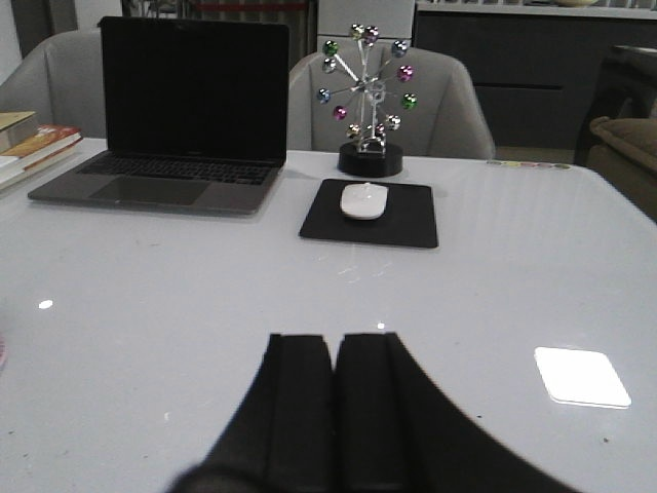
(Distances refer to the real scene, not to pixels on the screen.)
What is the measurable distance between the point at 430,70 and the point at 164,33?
511mm

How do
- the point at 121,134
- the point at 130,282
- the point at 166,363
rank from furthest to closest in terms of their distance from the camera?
1. the point at 121,134
2. the point at 130,282
3. the point at 166,363

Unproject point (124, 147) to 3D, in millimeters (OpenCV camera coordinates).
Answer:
(-335, -146, 849)

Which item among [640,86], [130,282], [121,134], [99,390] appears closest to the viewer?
[99,390]

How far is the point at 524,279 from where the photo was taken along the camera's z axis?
525 millimetres

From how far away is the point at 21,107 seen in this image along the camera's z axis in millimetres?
1147

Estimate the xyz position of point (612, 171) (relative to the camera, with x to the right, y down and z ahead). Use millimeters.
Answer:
(838, -186, 1488)

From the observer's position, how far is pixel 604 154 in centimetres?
155.3

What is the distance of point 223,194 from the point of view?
0.69 meters

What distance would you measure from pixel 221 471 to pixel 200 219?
581 mm

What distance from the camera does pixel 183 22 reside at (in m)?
0.78

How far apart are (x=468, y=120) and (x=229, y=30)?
0.46 m

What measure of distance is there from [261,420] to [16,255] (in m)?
0.55

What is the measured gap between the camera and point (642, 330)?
0.45 metres

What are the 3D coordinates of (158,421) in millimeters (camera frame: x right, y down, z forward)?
(-111, 125, 341)

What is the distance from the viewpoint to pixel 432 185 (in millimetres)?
770

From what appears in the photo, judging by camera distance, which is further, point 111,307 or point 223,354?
point 111,307

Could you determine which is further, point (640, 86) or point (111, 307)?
point (640, 86)

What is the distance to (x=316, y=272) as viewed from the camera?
1.723 ft

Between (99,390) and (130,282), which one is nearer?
(99,390)

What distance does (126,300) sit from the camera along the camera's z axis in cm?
46.9

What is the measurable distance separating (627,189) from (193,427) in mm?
1421

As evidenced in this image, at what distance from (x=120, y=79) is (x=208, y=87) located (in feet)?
0.47
